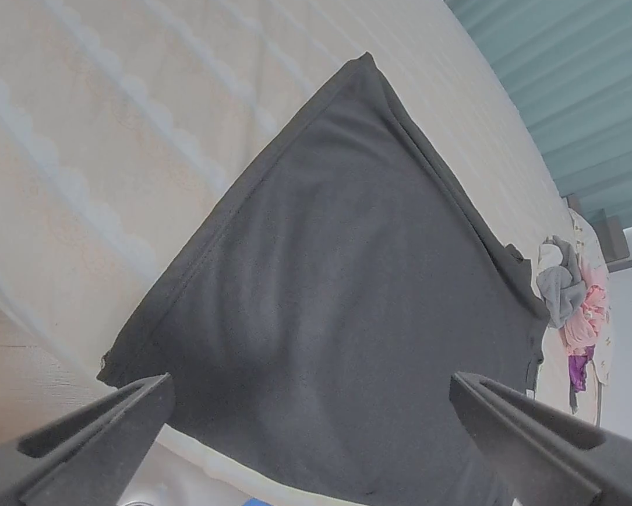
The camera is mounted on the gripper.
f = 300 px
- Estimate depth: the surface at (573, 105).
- 44.2 in.
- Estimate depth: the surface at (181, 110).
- 7.7 in.
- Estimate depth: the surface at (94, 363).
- 5.5 in.
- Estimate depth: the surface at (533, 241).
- 25.2 in.
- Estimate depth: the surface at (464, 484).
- 11.2 in.
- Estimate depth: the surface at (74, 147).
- 5.8 in.
